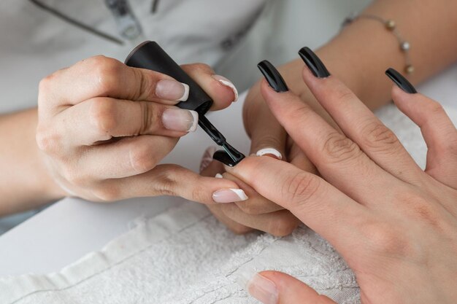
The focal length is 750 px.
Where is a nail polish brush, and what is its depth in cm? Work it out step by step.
Position in the image: (195, 98)
Edge pixels: (141, 44), (240, 160)
Size in the image = sqrt((240 - 141)**2 + (160 - 44)**2) = 153 px
Physical size ~ 6.2 cm
Depth = focal length * physical size / size in the image = 750 * 6.2 / 153 = 30.4 cm
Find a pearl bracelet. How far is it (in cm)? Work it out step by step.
Position in the image: (390, 28)
Edge pixels: (354, 13), (413, 65)
Size in the image = sqrt((413 - 354)**2 + (65 - 13)**2) = 79 px
Physical size ~ 4.3 cm
Depth = focal length * physical size / size in the image = 750 * 4.3 / 79 = 40.8 cm
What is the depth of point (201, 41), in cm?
44.5
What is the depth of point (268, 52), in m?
0.519
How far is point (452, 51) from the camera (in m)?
0.420
